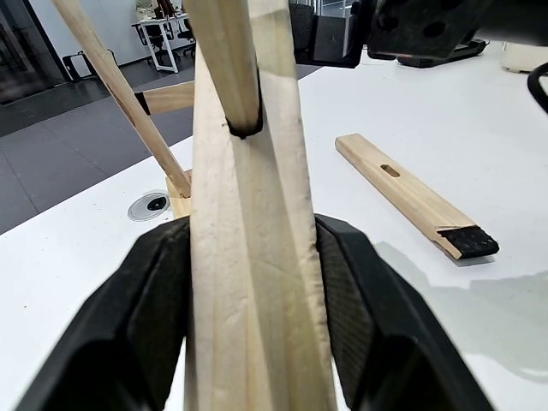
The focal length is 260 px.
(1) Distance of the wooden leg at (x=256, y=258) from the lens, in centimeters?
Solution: About 7.7 cm
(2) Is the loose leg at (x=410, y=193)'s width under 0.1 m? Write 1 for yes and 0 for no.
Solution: 1
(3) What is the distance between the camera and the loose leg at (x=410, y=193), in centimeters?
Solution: About 29.5 cm
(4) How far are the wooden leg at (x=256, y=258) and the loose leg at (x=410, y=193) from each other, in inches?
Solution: About 10.8 in
